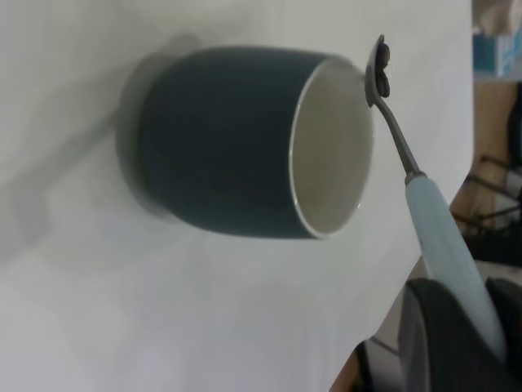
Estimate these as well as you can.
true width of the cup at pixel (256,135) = 0.116 m.
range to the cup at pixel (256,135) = 0.200 m.
